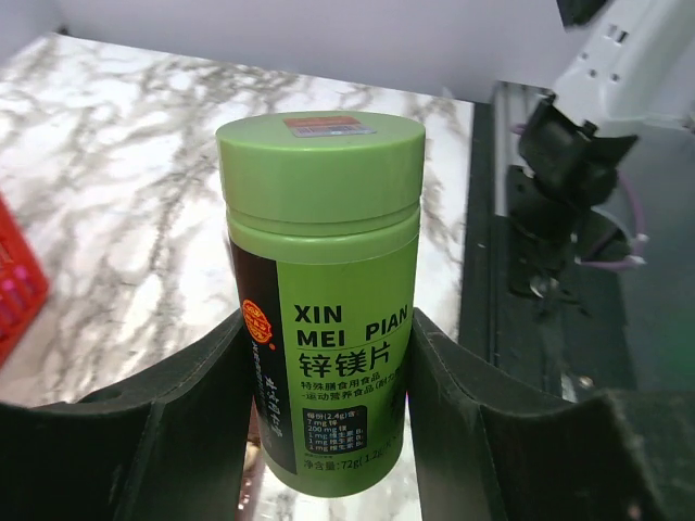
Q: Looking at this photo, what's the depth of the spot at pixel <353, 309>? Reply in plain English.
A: The scene depth at the spot at pixel <353, 309> is 97 mm.
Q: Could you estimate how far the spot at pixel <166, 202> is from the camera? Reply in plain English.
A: By my estimate, the spot at pixel <166, 202> is 476 mm from the camera.
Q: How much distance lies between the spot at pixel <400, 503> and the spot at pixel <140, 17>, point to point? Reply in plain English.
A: The real-world distance between the spot at pixel <400, 503> and the spot at pixel <140, 17> is approximately 799 mm.
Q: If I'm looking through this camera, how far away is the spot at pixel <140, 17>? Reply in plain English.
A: The range from the camera to the spot at pixel <140, 17> is 696 mm.
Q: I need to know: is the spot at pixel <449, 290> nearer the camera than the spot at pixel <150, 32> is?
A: Yep.
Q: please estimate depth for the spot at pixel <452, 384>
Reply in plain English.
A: The camera is separated from the spot at pixel <452, 384> by 82 mm.
